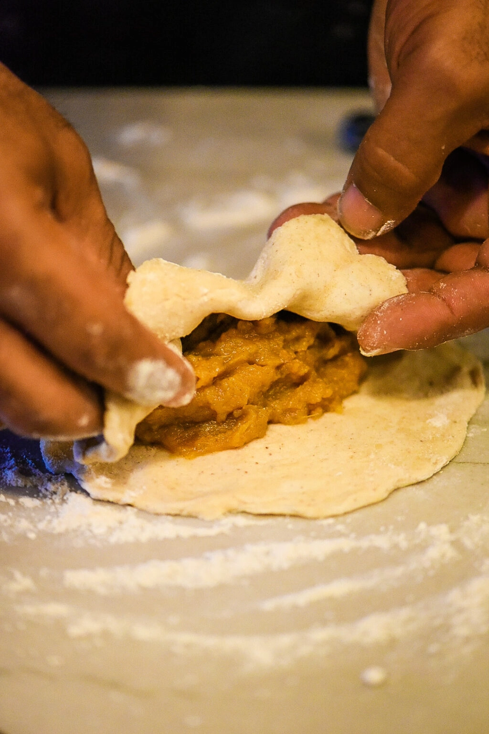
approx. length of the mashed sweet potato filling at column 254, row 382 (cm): 7.7
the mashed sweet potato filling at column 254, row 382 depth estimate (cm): 29.5
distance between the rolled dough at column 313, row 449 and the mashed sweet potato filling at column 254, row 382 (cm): 3.0
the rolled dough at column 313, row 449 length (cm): 14.0
